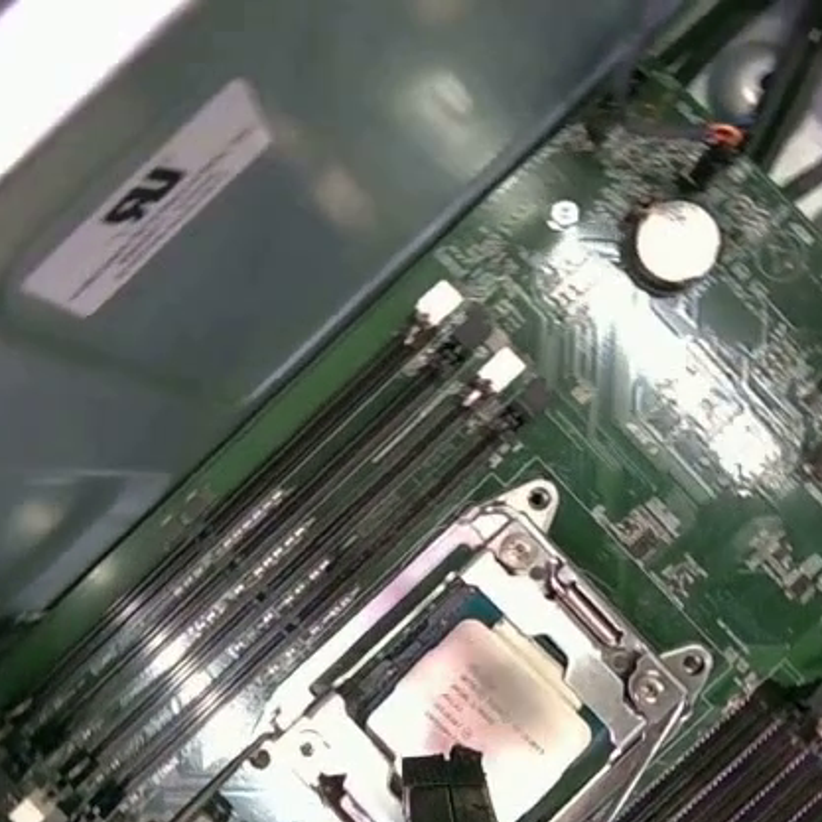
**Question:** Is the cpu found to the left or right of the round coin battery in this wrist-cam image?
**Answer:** Left.

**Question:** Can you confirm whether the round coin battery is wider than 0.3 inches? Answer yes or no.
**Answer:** Yes.

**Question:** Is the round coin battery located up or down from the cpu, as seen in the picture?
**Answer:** Up.

